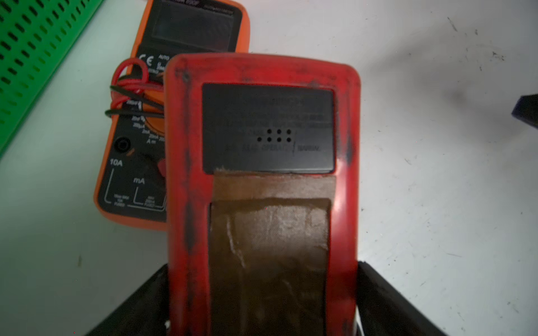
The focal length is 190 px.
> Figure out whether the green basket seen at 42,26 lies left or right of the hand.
left
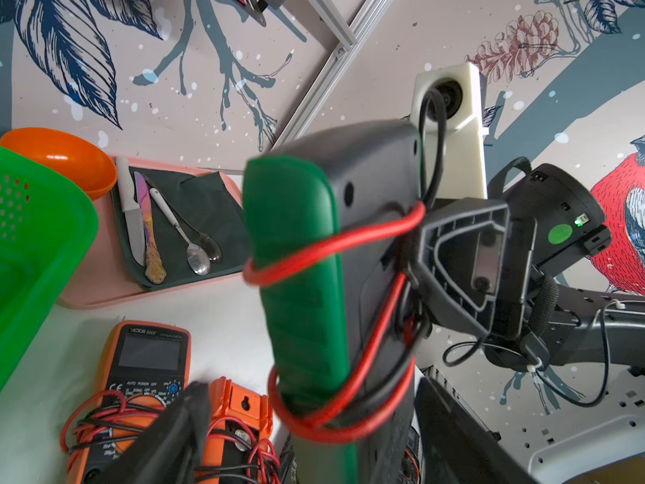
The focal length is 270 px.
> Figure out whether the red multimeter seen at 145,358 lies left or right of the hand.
left
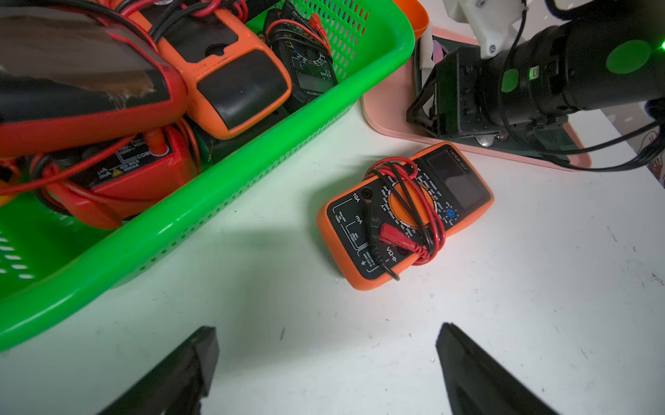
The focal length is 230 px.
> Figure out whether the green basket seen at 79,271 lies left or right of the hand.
left
